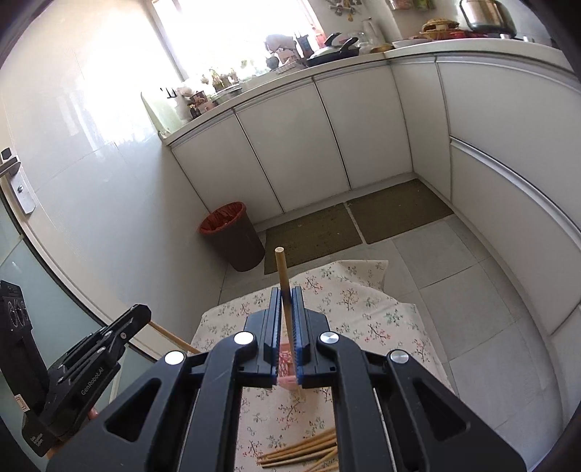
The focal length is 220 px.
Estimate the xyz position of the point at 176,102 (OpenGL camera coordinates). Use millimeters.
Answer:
(-722, 902, -1136)

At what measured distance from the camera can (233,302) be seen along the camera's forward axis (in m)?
0.644

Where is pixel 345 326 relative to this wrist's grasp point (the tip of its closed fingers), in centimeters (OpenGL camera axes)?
(13.0, -15.6, -33.1)

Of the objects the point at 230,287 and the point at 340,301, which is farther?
the point at 230,287

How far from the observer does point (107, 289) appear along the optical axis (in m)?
0.409

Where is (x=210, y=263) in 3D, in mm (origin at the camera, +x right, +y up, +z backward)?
(-397, -121, -1115)

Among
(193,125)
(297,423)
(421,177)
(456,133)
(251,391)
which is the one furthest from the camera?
(421,177)

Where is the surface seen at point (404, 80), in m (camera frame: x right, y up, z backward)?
(0.537, 0.733, -0.721)

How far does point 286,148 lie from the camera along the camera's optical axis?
3.423ft

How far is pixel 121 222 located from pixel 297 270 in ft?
2.530

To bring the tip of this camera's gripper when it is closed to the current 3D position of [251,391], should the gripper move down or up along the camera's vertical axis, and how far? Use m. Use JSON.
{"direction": "down", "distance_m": 0.302}

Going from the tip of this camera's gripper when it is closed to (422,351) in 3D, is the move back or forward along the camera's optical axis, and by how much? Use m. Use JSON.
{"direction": "forward", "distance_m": 0.210}

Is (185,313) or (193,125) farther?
(193,125)

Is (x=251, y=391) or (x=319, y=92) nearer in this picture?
(x=251, y=391)

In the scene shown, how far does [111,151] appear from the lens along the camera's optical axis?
607 mm

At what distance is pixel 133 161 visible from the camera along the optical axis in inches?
28.60

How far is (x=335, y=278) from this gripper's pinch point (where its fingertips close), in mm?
449

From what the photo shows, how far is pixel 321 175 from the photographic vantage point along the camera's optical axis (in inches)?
45.02

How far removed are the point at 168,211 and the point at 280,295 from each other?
0.956m

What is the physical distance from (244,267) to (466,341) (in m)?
1.050

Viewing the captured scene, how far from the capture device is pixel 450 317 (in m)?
0.566

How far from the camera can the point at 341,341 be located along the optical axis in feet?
0.248

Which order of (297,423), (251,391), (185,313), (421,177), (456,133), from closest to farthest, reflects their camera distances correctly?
(297,423) < (251,391) < (456,133) < (185,313) < (421,177)

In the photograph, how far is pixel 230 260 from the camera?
1135mm

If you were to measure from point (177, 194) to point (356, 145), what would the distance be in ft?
3.044

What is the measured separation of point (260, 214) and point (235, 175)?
277mm

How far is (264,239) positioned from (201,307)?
22.01 inches
